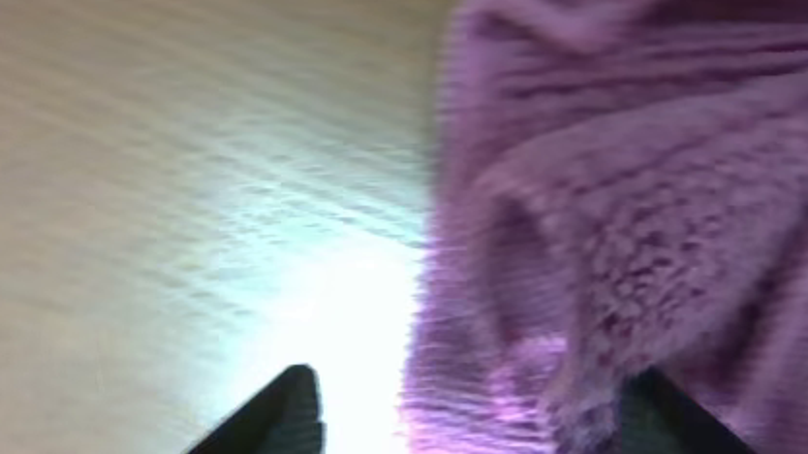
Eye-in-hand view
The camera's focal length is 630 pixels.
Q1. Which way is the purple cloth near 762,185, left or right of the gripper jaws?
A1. right

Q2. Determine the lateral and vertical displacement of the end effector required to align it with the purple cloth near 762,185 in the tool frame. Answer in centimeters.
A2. right by 4.4; up by 3.3

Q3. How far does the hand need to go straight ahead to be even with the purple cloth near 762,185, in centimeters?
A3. 1.1

